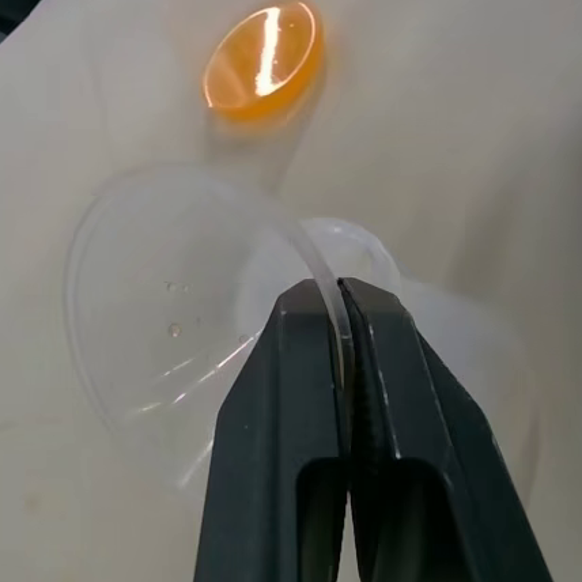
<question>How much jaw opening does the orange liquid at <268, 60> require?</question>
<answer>81 millimeters.</answer>
